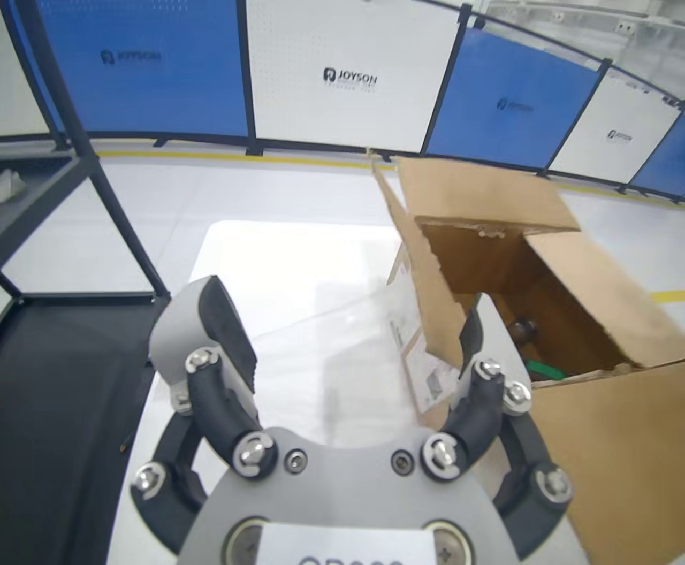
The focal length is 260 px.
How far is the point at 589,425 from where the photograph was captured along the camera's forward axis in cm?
17.9

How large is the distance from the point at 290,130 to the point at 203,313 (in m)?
2.36

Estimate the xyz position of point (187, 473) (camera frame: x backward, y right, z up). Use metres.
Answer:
(-0.070, -0.047, -0.055)

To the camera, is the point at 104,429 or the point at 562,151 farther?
the point at 562,151

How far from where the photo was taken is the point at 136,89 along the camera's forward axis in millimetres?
1685

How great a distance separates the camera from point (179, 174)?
5.838 ft

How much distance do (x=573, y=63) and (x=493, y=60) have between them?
0.73 m

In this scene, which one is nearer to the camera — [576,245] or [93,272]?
[576,245]

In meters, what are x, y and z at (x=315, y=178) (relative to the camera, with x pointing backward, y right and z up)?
(-1.974, -0.246, 0.808)

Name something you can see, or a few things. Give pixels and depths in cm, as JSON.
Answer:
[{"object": "box", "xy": [481, 192], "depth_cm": 38.6}]

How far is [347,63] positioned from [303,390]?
2224 millimetres

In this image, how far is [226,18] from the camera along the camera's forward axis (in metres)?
1.51

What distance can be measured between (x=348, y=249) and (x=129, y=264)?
1.23 meters

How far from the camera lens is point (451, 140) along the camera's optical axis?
223.6 centimetres

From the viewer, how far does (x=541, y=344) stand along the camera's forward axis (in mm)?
412

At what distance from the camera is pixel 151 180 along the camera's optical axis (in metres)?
1.69

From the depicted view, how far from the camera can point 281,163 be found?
2.06 metres

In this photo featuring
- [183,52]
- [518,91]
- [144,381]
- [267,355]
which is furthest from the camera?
[518,91]
